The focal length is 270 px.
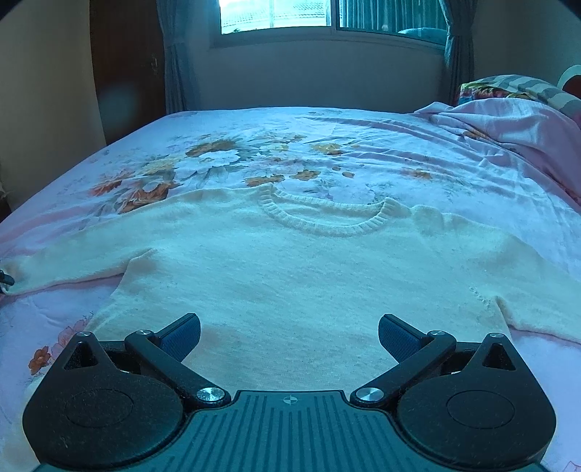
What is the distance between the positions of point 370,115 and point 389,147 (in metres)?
0.401

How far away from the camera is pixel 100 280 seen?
255 millimetres

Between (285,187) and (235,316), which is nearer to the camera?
(235,316)

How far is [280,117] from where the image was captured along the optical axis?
85.0cm

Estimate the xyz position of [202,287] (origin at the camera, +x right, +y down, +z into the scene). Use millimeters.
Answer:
(-77, 32, 227)

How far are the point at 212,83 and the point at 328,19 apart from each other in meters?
0.951

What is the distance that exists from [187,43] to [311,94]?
1.013 meters

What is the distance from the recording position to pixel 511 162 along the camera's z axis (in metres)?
0.500

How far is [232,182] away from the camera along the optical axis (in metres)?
0.408

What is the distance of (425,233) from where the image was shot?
29.2 cm

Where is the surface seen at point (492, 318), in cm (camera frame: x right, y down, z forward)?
(17.9, 6.0, 18.6)

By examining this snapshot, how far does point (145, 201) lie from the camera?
0.401m

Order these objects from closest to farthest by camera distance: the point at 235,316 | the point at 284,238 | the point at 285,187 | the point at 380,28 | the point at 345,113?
the point at 235,316 → the point at 284,238 → the point at 285,187 → the point at 345,113 → the point at 380,28

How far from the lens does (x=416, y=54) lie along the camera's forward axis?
1.284 meters

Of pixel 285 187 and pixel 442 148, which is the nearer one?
pixel 285 187

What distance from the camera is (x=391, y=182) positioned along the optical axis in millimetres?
402

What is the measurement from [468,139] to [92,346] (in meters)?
0.890

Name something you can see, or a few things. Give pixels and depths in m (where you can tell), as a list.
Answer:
- pillow [508, 90]
- floral bedspread [399, 145]
- cream sweater [290, 276]: 0.239 m
- window [276, 14]
